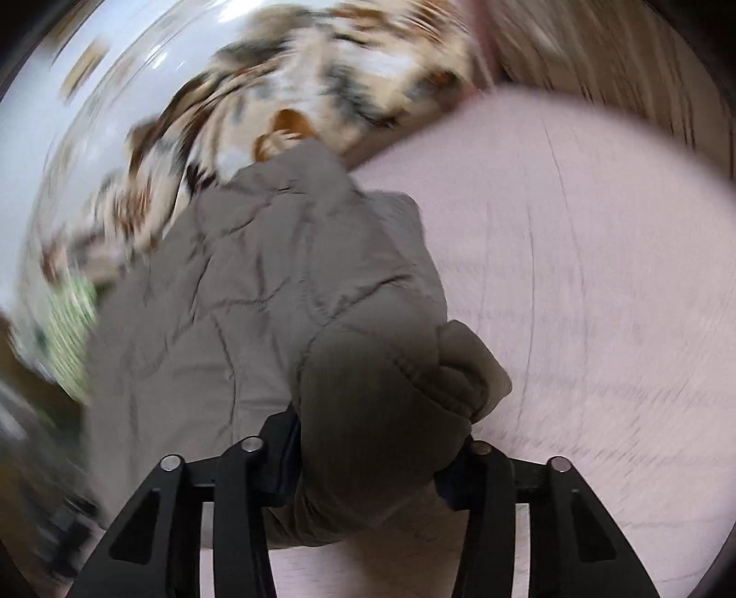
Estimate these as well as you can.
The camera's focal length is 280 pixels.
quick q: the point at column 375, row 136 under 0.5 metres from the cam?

yes

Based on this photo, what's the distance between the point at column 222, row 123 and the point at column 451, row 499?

506 millimetres

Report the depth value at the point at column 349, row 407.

82 millimetres

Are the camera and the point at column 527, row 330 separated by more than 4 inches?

yes

